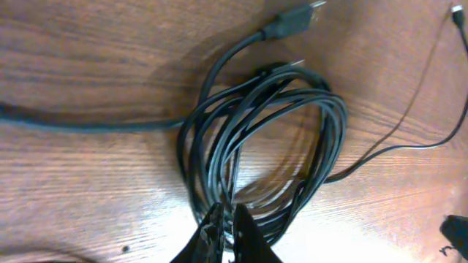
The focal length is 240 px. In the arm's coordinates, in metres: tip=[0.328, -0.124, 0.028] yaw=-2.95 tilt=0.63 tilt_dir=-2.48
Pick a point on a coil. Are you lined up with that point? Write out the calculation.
Coil: at (201, 153)
Spot straight below the gripper: (193, 183)
Offset right in the image ~ 0.004 m
Offset up in the image ~ 0.016 m
Image right, in the arm's axes = (cos(yaw), sin(yaw)) = (cos(-2.95), sin(-2.95)) = (-0.982, -0.190)
Image up, in the arm's axes = (-sin(yaw), cos(yaw)) = (0.190, -0.982)
Move = offset right * image right + offset up * image up = 0.004 * (-0.982, -0.190) + 0.016 * (0.190, -0.982) = (-0.001, -0.016) m
Goal = tip + move = (0.328, -0.124) + (-0.001, -0.016) = (0.327, -0.140) m
Length of the move = sqrt((-0.001)**2 + (-0.016)**2) = 0.016 m
Lined up (within 0.02 m)? 0.016 < 0.02, so yes
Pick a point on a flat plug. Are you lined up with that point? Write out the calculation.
Flat plug: at (293, 20)
Spot straight below the gripper: (193, 183)
Offset right in the image ~ 0.062 m
Offset up in the image ~ 0.090 m
Image right, in the arm's axes = (cos(yaw), sin(yaw)) = (cos(-2.95), sin(-2.95)) = (-0.982, -0.190)
Image up, in the arm's axes = (-sin(yaw), cos(yaw)) = (0.190, -0.982)
Move = offset right * image right + offset up * image up = 0.062 * (-0.982, -0.190) + 0.090 * (0.190, -0.982) = (-0.044, -0.100) m
Goal = tip + move = (0.328, -0.124) + (-0.044, -0.100) = (0.284, -0.224) m
Length of the move = sqrt((-0.044)**2 + (-0.100)**2) = 0.109 m
Lined up (within 0.02 m)? 0.109 >= 0.02, so no
